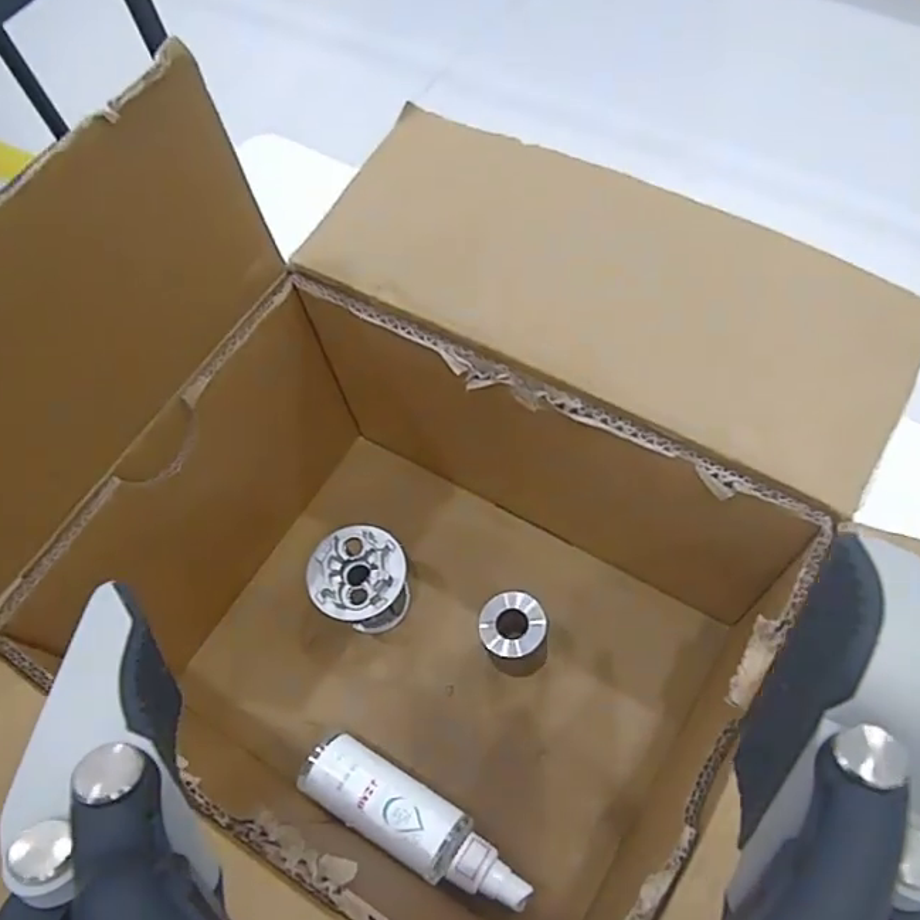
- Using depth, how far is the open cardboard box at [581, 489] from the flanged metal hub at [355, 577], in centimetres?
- Roughly 13.9cm.
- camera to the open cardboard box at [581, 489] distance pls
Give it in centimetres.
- It's about 38.1cm away.
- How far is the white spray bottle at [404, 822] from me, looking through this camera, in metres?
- The camera is 0.352m from the white spray bottle at [404, 822].
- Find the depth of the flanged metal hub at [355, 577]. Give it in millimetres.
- It's about 397mm away.
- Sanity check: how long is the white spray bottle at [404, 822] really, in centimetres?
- 13.4cm, roughly.
